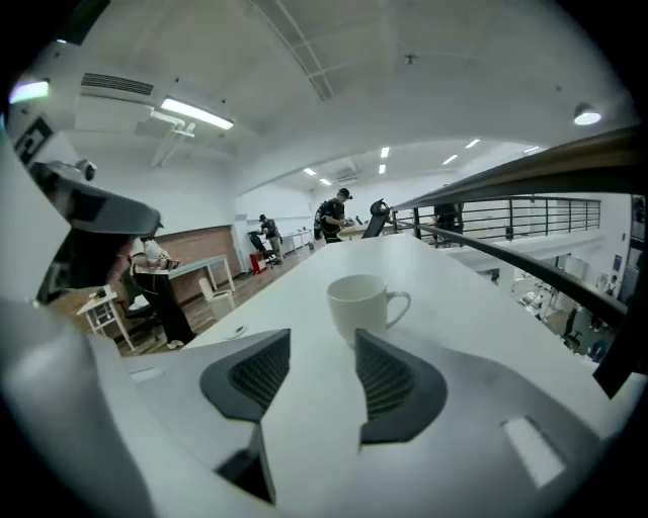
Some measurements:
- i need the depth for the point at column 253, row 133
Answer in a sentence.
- Seen from the camera, the point at column 253, row 133 lies at a depth of 7.0 feet.
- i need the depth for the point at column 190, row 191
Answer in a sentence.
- Seen from the camera, the point at column 190, row 191 lies at a depth of 6.7 feet.
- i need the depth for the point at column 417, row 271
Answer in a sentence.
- Seen from the camera, the point at column 417, row 271 lies at a depth of 1.1 feet.
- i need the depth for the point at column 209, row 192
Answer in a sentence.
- Seen from the camera, the point at column 209, row 192 lies at a depth of 7.8 feet.
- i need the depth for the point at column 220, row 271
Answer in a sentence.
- Seen from the camera, the point at column 220, row 271 lies at a depth of 8.6 feet.
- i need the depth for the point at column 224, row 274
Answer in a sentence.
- Seen from the camera, the point at column 224, row 274 lies at a depth of 8.8 feet.
